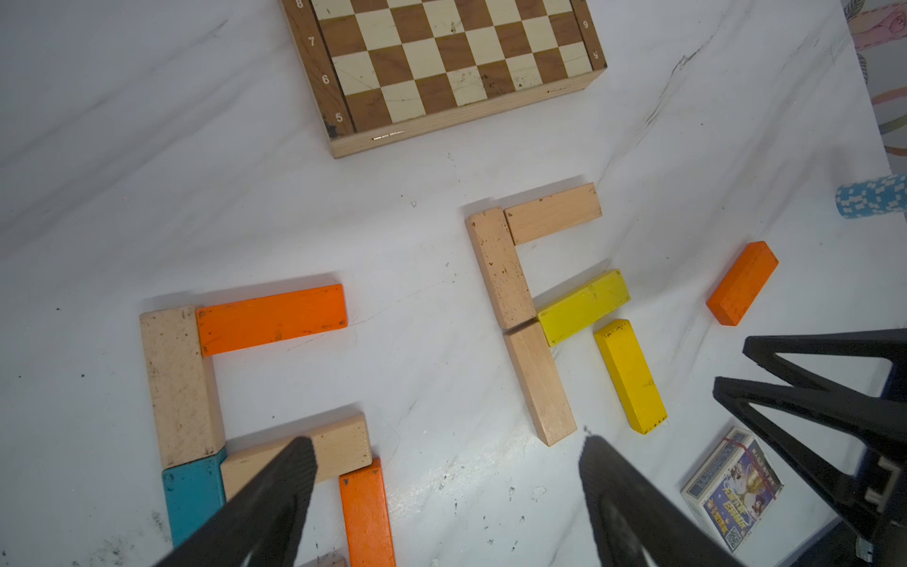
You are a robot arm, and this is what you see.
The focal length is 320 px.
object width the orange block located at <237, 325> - 0.029 m
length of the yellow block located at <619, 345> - 0.094 m
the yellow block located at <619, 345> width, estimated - 0.034 m
